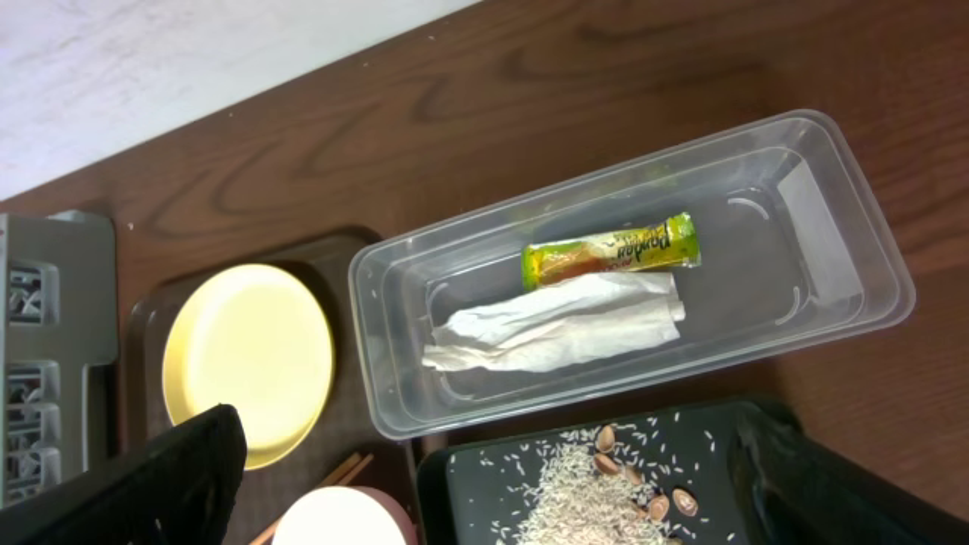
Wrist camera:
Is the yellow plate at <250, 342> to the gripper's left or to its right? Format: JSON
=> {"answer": "left"}
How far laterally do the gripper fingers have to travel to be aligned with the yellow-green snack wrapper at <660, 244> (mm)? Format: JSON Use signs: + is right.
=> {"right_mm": 132}
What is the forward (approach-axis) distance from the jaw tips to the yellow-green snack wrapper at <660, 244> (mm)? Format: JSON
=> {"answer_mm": 267}
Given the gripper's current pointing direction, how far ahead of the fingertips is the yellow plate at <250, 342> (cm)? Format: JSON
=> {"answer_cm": 32.7}
